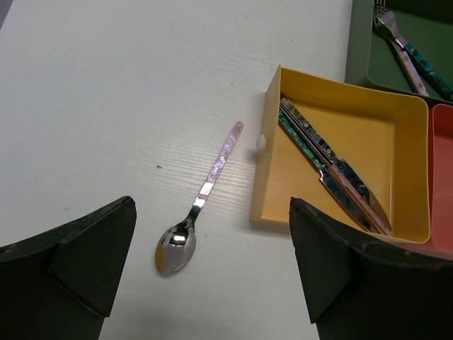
- Is the yellow tray located at column 375, row 129 located at the right of the gripper, in this picture? Return JSON.
- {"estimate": true}
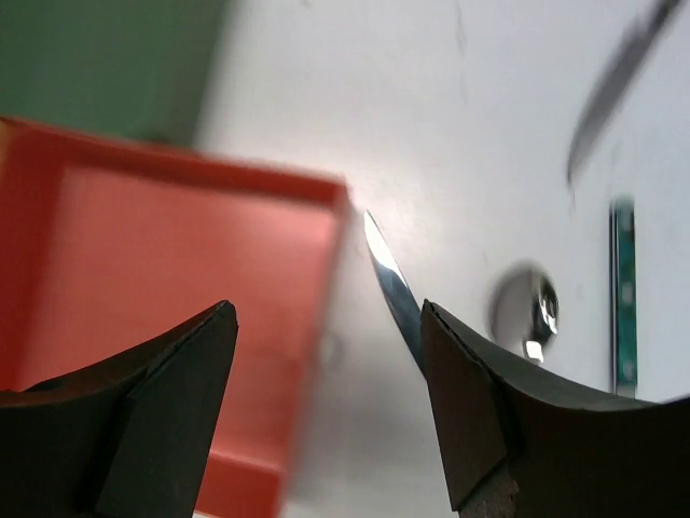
- Is the knife located at column 405, row 312 located at the right of the gripper, in this picture? Return JSON.
- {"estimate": true}
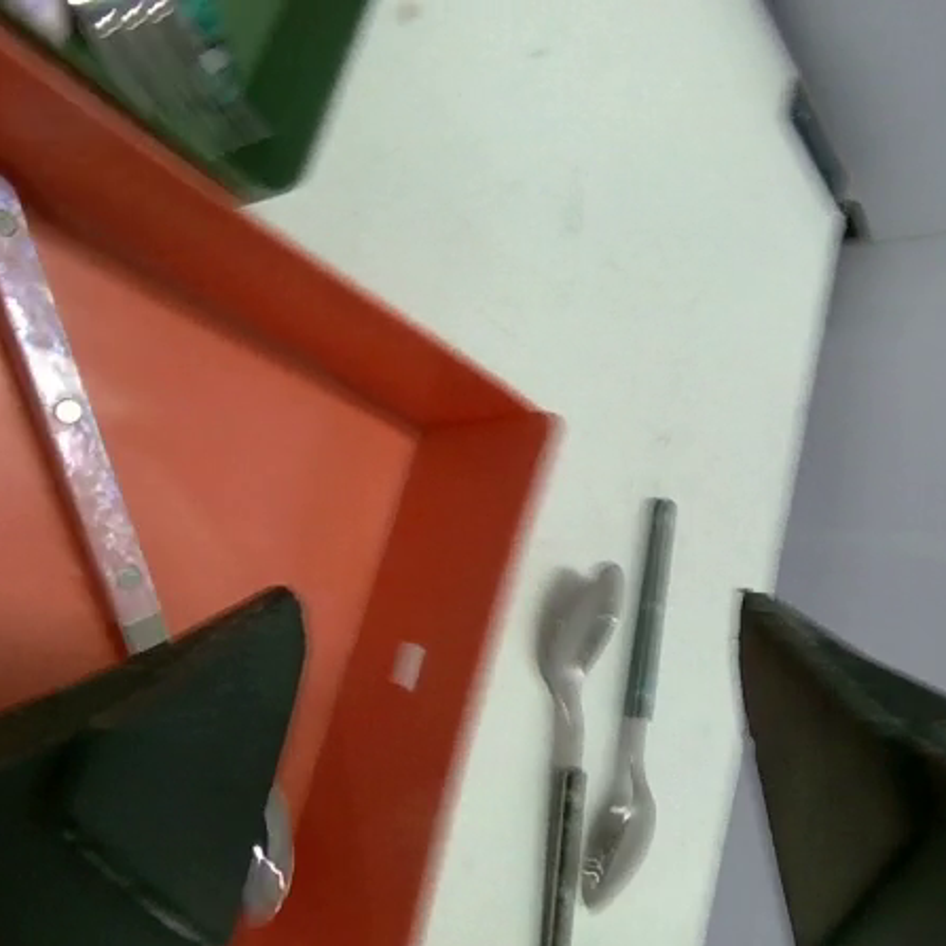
- Is the spoon located at column 621, row 834 located at the right of the gripper, in this picture? Return JSON.
- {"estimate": true}
